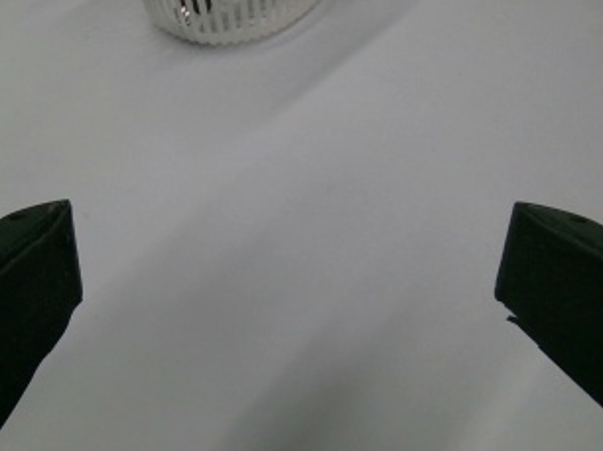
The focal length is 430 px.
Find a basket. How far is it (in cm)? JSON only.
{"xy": [235, 8], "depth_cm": 22.8}
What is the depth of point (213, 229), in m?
0.185
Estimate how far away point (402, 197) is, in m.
0.187
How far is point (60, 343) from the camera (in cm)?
16.2
